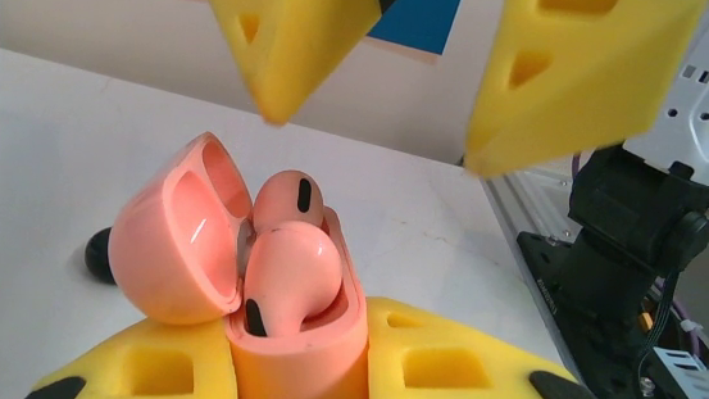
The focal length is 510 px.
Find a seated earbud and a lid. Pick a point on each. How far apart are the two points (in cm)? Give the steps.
Seated earbud: pixel (294, 266), depth: about 7.2 cm
Lid: pixel (172, 246), depth: about 6.4 cm
Difference in the image plane: about 1.6 cm
Depth difference = 7.2 - 6.4 = 0.8 cm
Total distance = sqrt(difference in the image plane^2 + depth difference^2) = sqrt(1.6^2 + 0.8^2) = 1.8 cm
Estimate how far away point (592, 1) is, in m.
0.08
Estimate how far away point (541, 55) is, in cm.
7.3
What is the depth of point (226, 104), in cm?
73.7
